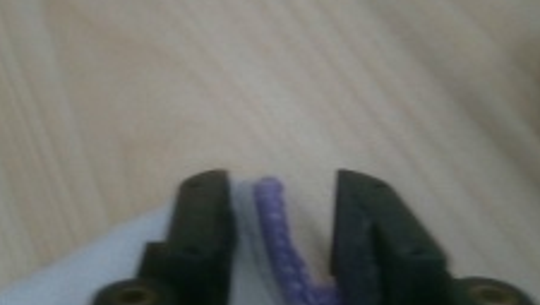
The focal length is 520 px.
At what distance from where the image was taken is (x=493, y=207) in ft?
0.42

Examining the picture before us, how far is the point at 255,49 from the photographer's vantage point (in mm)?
145

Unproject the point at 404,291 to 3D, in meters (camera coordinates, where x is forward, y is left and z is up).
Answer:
(0.073, -0.019, -0.019)

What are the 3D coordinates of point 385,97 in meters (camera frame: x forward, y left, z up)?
(0.139, -0.030, 0.014)

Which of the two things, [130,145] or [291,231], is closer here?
[291,231]

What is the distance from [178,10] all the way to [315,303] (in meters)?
0.10

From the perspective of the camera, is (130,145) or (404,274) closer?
(404,274)

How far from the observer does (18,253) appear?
0.409 ft

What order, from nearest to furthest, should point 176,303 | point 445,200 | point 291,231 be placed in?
point 176,303 → point 291,231 → point 445,200

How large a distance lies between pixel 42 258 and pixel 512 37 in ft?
0.44

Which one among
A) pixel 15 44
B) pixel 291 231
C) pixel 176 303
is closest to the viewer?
pixel 176 303

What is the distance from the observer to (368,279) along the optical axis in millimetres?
83

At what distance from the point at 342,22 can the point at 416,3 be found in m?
0.02

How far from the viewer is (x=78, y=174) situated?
5.21 inches

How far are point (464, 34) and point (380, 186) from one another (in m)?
0.07

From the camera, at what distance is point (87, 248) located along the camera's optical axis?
4.57 inches

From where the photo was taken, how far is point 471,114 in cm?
13.7

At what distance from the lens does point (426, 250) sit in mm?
74

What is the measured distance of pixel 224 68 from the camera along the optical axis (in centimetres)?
14.3

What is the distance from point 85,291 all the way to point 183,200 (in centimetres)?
3.2

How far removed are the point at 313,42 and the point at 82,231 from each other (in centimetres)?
7.9

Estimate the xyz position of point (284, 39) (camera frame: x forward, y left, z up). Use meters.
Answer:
(0.146, -0.004, 0.031)
